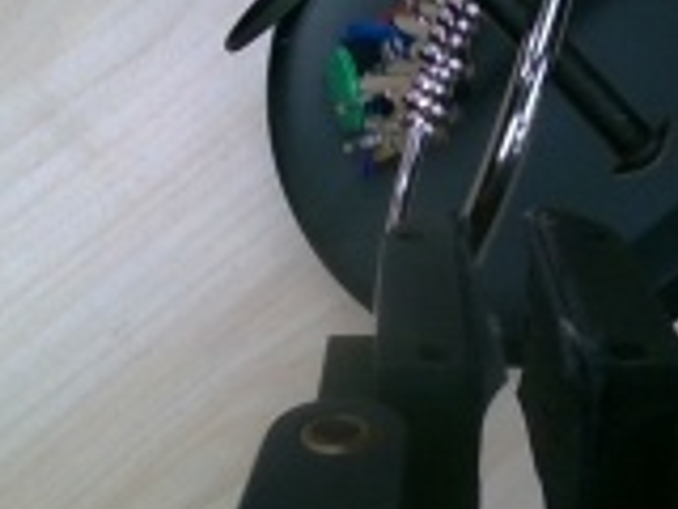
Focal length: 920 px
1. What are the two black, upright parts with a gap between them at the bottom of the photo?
Gripper fingers
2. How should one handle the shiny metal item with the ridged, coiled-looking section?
Grasp it gently by a smooth part of the metal, taking care not to disturb the small coloured pieces beside it.
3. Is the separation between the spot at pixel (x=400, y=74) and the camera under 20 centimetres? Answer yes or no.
no
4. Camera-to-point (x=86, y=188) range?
28 centimetres
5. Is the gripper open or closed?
Partly open
